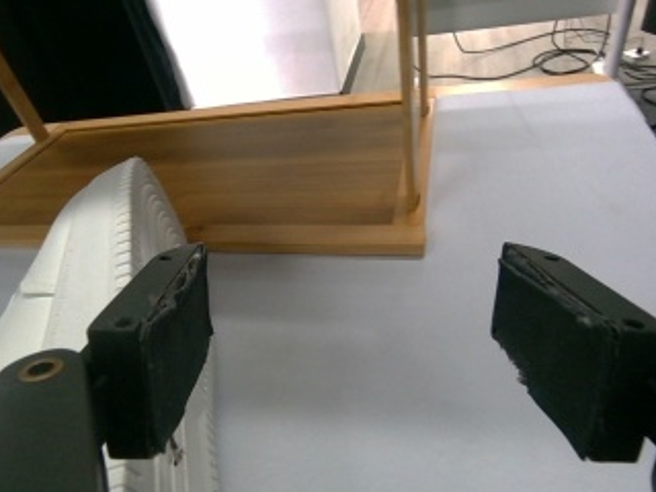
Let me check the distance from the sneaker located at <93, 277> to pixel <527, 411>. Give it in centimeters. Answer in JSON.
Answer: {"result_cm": 19.0}
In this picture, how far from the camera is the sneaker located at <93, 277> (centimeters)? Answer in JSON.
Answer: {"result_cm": 16.2}
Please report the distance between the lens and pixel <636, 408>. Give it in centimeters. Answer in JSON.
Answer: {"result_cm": 7.0}
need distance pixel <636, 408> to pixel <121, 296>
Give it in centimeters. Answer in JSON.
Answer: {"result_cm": 8.6}
